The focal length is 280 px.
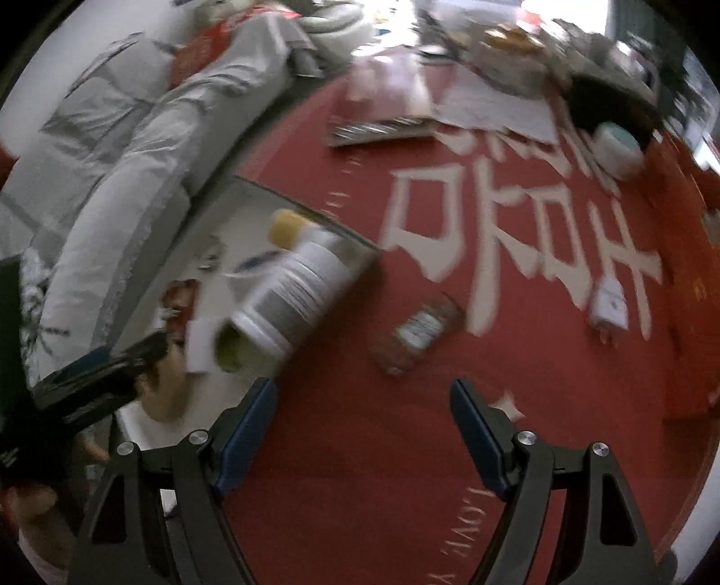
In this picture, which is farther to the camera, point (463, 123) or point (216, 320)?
point (463, 123)

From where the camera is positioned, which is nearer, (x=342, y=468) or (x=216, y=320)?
(x=342, y=468)

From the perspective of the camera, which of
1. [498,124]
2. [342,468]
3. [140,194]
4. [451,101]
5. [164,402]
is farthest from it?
[140,194]

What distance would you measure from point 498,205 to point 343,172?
0.158 meters

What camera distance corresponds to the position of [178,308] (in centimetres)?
23.2

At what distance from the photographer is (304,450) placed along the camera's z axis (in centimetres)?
17.5

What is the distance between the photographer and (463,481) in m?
0.145

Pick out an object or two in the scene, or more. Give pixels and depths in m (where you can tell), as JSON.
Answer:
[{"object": "white plug", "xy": [609, 303]}, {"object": "red cloth", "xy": [360, 495], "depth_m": 0.156}, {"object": "small amber bottle", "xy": [416, 333], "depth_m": 0.178}]

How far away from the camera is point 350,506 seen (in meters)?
0.154

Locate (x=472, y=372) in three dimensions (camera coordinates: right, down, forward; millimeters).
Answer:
(73, 43, 170)

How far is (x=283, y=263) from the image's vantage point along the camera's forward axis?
18.0cm

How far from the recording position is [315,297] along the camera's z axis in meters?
0.166

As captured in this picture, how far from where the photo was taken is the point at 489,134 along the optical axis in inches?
9.75

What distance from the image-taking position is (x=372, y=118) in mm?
261

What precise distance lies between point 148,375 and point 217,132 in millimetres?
1002

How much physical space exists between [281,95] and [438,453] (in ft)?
5.774

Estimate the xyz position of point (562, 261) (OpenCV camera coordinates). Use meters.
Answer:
(0.162, -0.038, 0.180)

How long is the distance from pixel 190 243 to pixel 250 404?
24.9 centimetres
